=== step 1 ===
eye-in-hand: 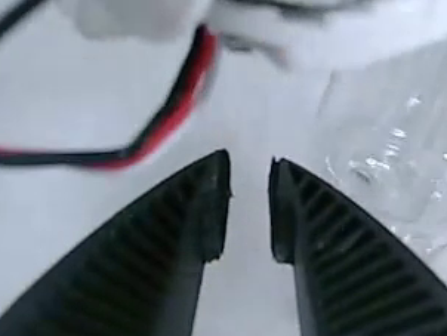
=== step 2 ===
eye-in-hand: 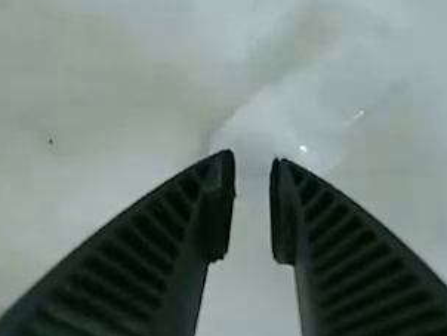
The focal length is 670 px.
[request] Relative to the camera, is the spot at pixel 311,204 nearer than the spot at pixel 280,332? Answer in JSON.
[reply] {"result": true}
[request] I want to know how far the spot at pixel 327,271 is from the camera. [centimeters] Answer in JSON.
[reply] {"result_cm": 10.4}
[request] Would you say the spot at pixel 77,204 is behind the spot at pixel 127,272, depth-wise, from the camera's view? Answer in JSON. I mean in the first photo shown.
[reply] {"result": true}
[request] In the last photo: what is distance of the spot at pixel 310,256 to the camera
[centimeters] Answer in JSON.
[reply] {"result_cm": 10.7}
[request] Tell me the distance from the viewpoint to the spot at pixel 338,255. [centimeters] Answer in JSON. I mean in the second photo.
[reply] {"result_cm": 10.6}
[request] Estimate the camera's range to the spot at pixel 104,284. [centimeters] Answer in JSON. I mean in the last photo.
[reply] {"result_cm": 10.2}
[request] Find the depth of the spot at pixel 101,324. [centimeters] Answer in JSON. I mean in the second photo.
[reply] {"result_cm": 9.5}
